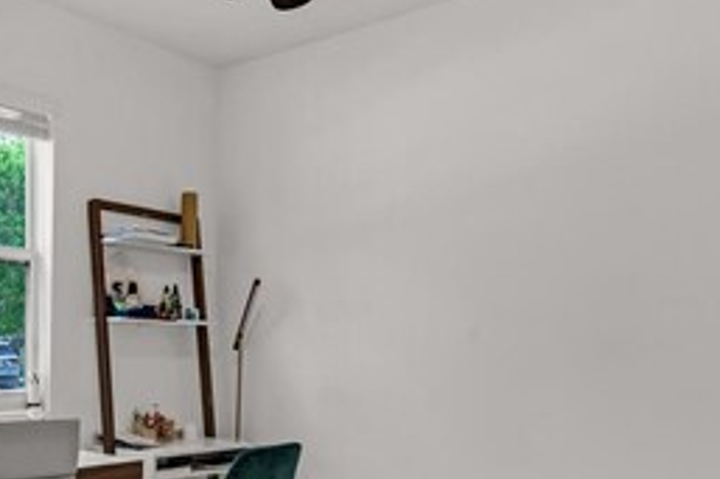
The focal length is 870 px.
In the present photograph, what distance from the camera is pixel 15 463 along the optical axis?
2374mm

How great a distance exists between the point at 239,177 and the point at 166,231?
0.54 metres

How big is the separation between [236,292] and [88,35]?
1.51m

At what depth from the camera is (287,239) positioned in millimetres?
4596

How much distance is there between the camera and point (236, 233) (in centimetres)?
479

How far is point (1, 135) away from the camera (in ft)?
12.8

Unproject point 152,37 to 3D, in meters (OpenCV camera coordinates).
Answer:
(-1.08, -1.02, 4.52)

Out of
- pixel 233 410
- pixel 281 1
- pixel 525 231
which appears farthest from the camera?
pixel 233 410

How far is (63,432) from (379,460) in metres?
1.94

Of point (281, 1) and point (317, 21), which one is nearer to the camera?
point (281, 1)

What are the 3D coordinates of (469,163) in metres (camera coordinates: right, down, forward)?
(0.46, -0.32, 4.02)

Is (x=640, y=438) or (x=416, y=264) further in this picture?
(x=416, y=264)

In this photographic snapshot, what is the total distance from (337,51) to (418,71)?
0.51 m

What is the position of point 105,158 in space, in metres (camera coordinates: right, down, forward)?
(-1.27, -0.40, 4.28)

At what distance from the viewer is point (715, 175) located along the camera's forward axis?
340 centimetres

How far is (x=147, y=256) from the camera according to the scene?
4478 mm

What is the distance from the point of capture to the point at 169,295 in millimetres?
4526

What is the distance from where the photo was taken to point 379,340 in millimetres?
4194

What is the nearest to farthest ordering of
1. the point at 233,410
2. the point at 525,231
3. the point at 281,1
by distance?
the point at 281,1 < the point at 525,231 < the point at 233,410

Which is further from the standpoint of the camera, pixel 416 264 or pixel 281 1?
pixel 416 264

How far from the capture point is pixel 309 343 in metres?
4.45

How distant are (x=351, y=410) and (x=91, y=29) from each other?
2.24m

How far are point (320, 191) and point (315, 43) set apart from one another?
0.76 meters
